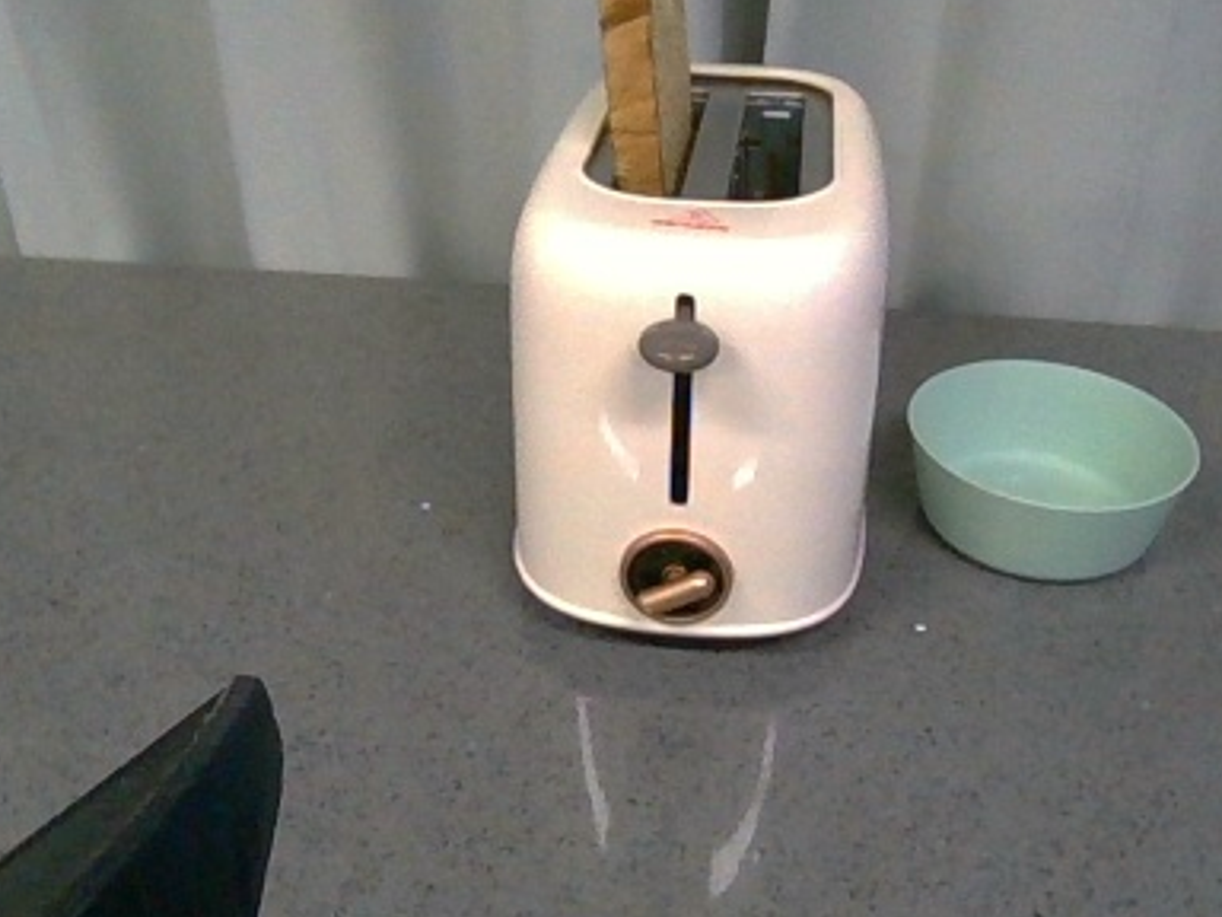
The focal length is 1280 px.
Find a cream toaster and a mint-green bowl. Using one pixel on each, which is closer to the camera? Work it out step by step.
Cream toaster: pixel (695, 326), depth: about 38.1 cm
Mint-green bowl: pixel (1054, 469), depth: about 58.7 cm
Depths: 38.1 < 58.7
Closer to the camera: cream toaster
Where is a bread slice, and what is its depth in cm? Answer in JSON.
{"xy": [644, 33], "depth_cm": 42.6}
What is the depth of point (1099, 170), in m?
0.690
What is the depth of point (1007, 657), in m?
0.477
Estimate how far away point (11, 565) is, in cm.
51.5
